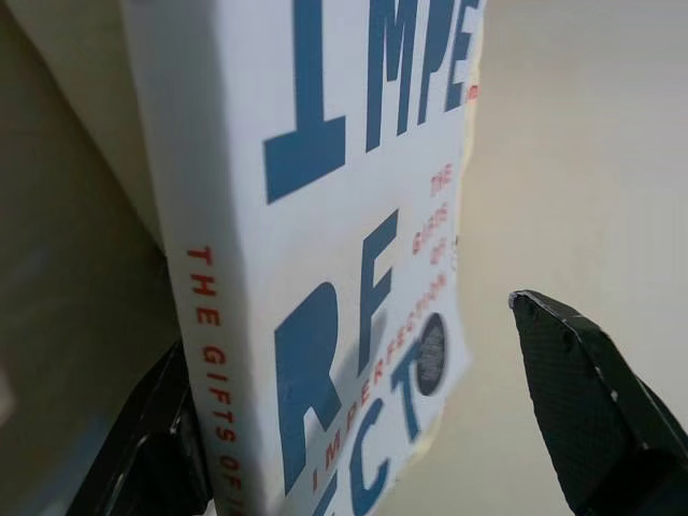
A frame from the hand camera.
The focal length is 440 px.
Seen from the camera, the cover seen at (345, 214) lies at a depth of 8.4cm.
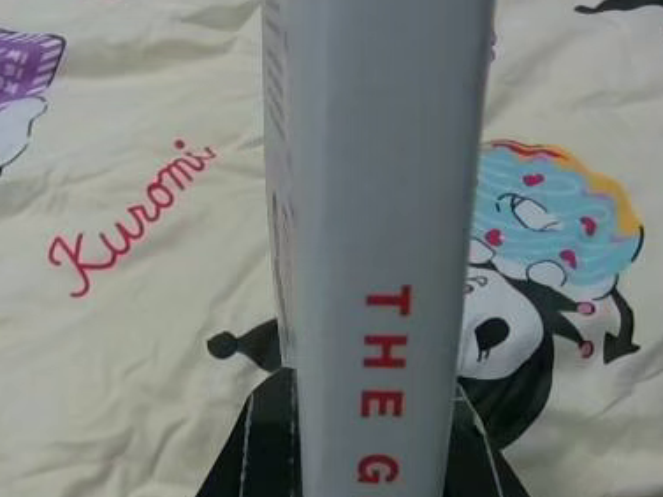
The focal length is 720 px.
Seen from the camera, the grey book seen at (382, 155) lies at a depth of 5.8cm.
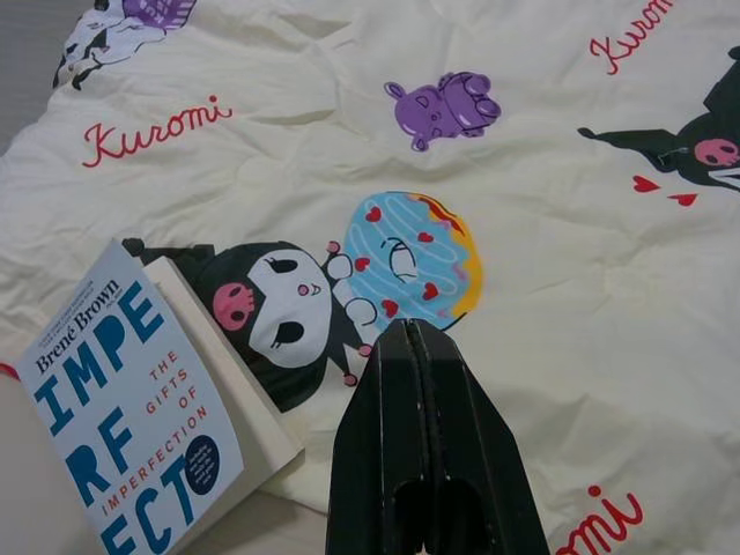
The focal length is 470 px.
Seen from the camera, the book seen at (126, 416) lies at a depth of 33.0cm.
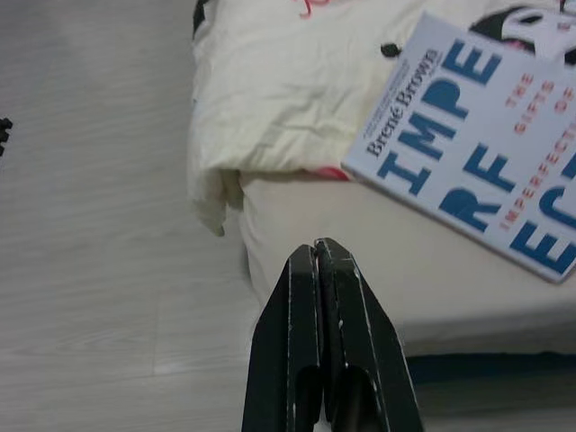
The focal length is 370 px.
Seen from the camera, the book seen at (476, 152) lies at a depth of 30.2cm.
